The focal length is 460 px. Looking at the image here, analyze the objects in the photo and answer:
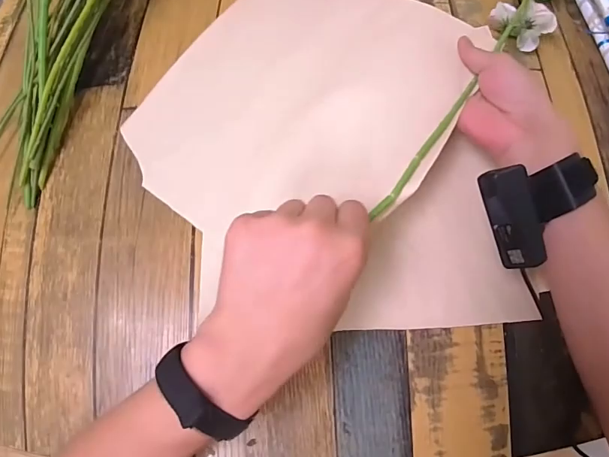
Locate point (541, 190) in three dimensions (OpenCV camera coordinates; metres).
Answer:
(0.159, -0.024, 0.281)

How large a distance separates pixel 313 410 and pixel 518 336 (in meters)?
0.173

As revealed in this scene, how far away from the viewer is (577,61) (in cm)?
41.0

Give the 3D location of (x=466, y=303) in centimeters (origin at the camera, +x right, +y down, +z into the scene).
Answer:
(12.6, 6.0, 34.5)

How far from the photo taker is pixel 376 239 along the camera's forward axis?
36.9cm

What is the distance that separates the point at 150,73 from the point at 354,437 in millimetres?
376

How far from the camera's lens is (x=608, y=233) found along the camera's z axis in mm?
271

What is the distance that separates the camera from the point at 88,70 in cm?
42.8

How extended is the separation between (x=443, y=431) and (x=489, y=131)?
231mm

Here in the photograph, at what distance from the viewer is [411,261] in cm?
36.1

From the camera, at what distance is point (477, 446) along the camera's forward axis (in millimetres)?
312

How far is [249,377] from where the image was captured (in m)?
0.246

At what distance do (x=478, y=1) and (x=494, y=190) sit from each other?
28.1 cm

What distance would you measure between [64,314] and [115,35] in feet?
0.960

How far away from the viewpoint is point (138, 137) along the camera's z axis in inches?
15.74

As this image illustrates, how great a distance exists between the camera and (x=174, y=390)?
242 mm

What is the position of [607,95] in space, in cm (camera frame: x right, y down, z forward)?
(31.7, -13.9, 39.6)

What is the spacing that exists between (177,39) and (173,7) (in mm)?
50
